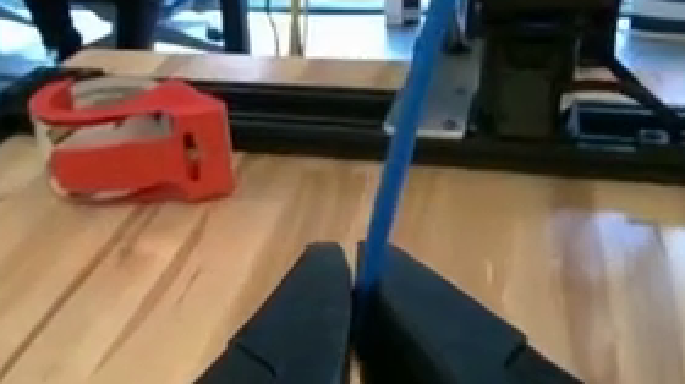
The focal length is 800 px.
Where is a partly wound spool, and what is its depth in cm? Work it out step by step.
Position in the image: (130, 130)
Opposite edges: (37, 138), (228, 138)
Size in the image = 228 - 37 = 191 px
Physical size: about 11.8 cm
Depth = focal length * physical size / size in the image = 800 * 11.8 / 191 = 49.4 cm
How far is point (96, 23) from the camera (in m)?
2.833
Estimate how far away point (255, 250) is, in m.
0.430
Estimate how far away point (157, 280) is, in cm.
41.3
